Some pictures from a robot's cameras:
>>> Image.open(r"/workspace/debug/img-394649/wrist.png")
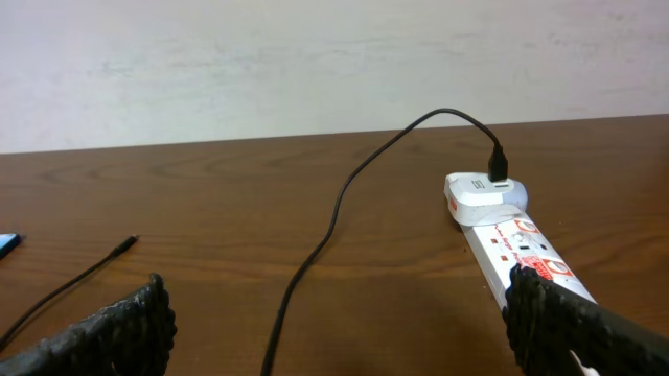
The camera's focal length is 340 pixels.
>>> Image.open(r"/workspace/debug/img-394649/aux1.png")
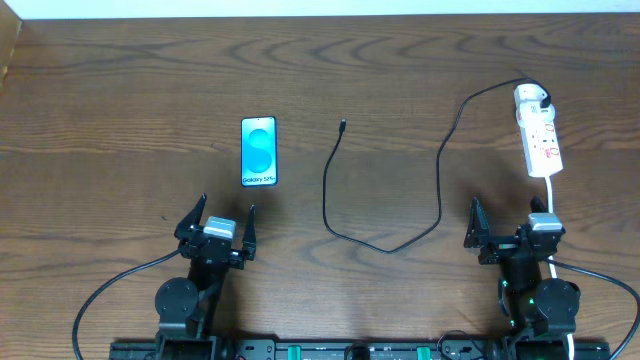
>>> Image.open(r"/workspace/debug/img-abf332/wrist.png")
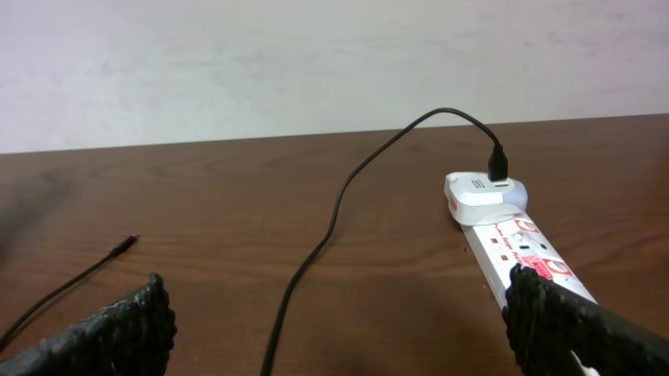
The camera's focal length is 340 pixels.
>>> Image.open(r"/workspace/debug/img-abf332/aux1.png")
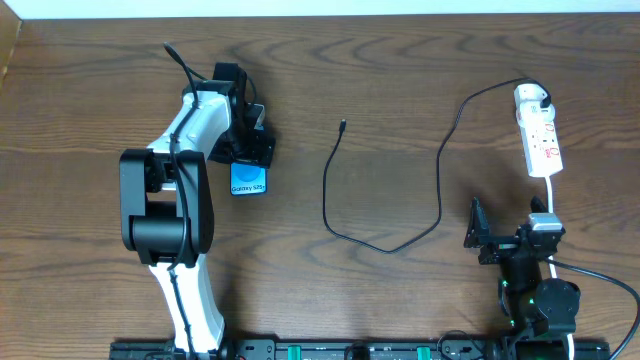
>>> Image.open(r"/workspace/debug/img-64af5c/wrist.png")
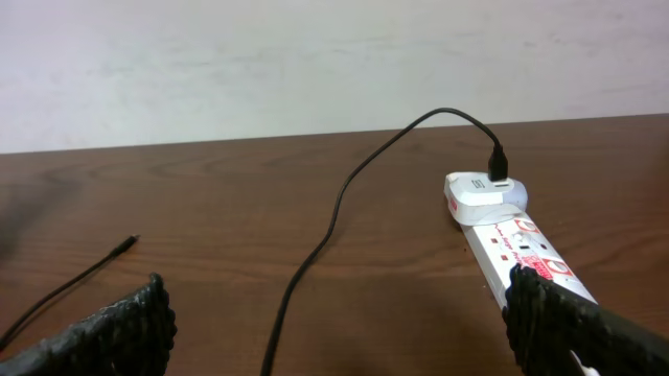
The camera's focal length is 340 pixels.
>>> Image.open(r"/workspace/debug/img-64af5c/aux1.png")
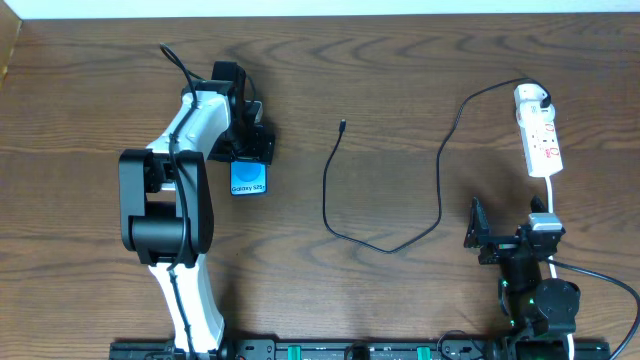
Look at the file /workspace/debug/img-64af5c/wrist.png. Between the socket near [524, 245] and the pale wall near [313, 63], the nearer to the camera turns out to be the socket.
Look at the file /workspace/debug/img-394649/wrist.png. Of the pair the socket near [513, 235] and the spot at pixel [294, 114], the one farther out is the spot at pixel [294, 114].
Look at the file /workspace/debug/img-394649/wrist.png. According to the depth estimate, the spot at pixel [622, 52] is 51.7 cm from the camera.
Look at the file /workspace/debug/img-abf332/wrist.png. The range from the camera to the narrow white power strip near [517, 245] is 30.1 cm.
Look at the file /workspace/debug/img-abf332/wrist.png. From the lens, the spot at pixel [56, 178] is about 55.2 cm away.
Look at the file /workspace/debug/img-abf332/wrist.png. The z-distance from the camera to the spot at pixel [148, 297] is 8.5 cm.
